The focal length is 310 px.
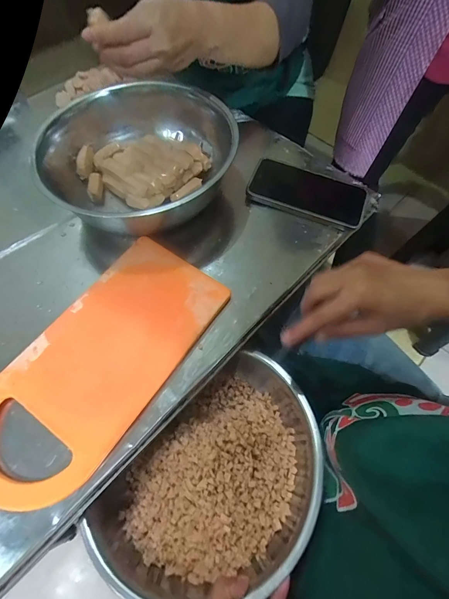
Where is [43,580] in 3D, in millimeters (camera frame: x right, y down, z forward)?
(-491, 761, 830)

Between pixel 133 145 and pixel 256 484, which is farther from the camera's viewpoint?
pixel 133 145

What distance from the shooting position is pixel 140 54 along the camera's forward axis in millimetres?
347

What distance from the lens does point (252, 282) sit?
1.277 feet

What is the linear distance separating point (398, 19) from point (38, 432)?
80.9cm

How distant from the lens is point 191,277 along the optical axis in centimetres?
37.7

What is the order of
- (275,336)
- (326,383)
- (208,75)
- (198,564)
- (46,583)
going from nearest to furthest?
1. (198,564)
2. (326,383)
3. (275,336)
4. (208,75)
5. (46,583)

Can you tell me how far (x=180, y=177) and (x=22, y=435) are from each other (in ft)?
1.177

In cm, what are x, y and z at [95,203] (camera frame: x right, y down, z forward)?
(-18.6, -13.8, 44.0)

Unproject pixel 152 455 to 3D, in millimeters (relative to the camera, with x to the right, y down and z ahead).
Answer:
(-86, 188, 370)

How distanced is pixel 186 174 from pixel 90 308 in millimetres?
224

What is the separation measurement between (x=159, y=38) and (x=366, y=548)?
0.519 meters

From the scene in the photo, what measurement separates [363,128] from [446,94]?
0.165 metres

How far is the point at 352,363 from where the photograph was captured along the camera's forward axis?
43.3 centimetres

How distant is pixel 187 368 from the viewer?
344 millimetres

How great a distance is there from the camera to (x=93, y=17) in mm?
328

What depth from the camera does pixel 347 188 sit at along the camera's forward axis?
0.454 metres

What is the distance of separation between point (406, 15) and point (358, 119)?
0.185 meters

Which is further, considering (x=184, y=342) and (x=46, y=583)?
(x=46, y=583)

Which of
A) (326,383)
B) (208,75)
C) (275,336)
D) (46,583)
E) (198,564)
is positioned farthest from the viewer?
(46,583)

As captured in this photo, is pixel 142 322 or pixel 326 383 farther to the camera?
pixel 326 383

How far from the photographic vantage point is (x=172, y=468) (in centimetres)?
34.0

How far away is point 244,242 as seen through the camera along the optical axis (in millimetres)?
411
